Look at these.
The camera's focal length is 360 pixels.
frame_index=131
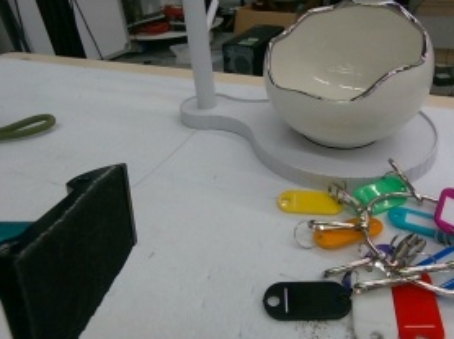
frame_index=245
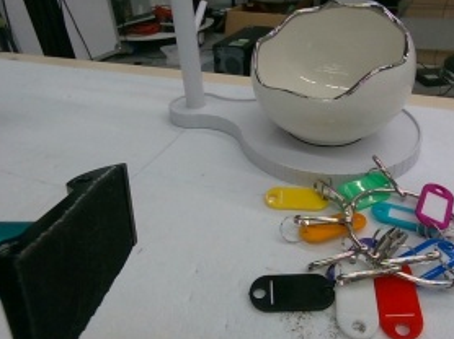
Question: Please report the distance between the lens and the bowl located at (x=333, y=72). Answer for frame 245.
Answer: Maybe 34.0 cm.

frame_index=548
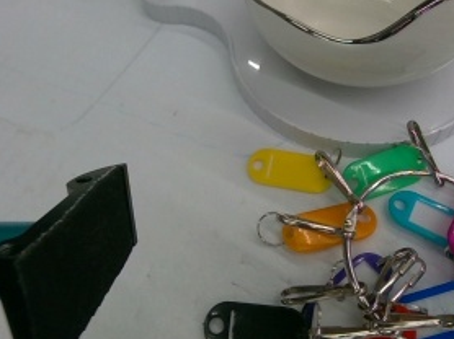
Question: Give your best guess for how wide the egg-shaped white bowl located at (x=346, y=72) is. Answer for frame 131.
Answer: Something like 12.9 cm.

